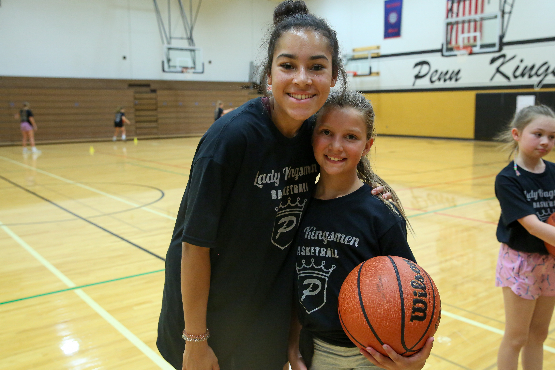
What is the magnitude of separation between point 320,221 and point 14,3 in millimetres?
18981

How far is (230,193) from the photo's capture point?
1305mm

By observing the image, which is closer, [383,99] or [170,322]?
[170,322]

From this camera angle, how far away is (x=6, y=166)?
11.5 metres

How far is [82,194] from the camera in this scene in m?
7.82

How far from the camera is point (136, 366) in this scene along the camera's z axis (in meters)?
2.70

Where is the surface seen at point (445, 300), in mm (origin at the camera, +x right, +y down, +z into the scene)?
(1231, 845, 3417)

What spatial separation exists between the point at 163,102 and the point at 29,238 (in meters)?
15.7

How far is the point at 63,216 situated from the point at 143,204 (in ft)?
3.50

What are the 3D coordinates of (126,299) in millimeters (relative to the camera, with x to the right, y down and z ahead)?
(-1134, 862, 3596)

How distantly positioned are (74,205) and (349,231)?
6.41m

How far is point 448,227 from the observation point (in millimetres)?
5377

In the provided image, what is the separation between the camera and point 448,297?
11.4 ft

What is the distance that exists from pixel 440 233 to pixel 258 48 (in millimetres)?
4306

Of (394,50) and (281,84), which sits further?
(394,50)

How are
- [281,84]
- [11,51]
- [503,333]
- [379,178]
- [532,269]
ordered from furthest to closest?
1. [11,51]
2. [503,333]
3. [532,269]
4. [379,178]
5. [281,84]

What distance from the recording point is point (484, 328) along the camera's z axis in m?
2.99

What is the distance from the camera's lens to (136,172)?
33.4 ft

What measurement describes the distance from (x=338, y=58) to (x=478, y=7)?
1648 cm

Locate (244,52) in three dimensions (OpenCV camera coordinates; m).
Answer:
(-1.56, -6.22, 22.02)

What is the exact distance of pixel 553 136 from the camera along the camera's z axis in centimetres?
212

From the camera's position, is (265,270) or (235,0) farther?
(235,0)

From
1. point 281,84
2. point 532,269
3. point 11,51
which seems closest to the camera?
point 281,84
